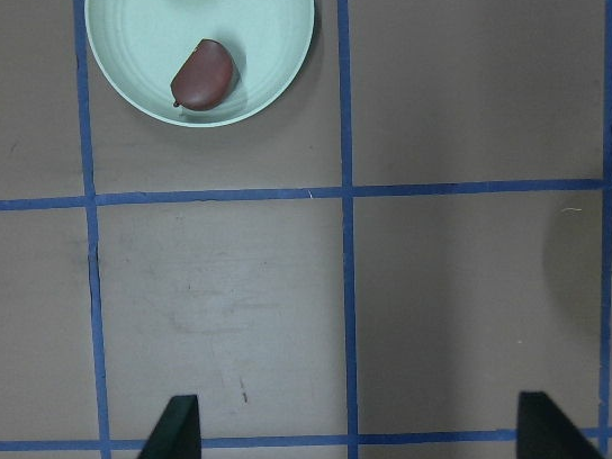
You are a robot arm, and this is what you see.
What's the camera's distance to the plate seen at (279,15)?
A) 22 cm
B) 5 cm
C) 10 cm
D) 47 cm

D) 47 cm

please estimate depth for point (441,28)
A) 47 cm
B) 11 cm
C) 23 cm

A) 47 cm

How far is the plate seen at (279,15) away from point (262,132)?
A) 11 cm
B) 26 cm
C) 41 cm
D) 17 cm

A) 11 cm

From where this photo was taken, how far away is point (169,119)?
A) 23 cm
B) 90 cm
C) 45 cm
D) 180 cm

C) 45 cm

how far away is point (305,309) from the camera in this shot
A) 152 cm
B) 267 cm
C) 87 cm
D) 49 cm

D) 49 cm

Estimate how far point (441,28) lies from point (540,253) in the physical scene.
A) 33 cm
B) 23 cm

B) 23 cm

Does point (27,54) fall at a range of less than 20 cm from the camera?
A) No
B) Yes

A) No

